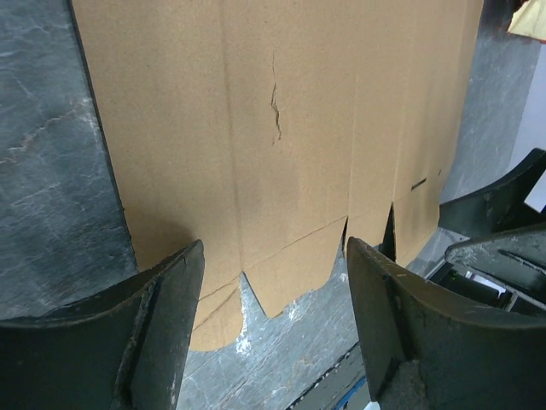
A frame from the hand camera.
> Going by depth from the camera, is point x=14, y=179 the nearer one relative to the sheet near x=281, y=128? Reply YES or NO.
YES
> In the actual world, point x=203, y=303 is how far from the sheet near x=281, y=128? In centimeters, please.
10 centimeters
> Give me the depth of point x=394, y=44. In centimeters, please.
22 centimeters
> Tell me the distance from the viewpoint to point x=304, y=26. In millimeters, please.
160 millimeters
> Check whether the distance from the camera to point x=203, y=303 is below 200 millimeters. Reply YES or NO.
YES
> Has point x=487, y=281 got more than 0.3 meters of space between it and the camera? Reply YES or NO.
YES
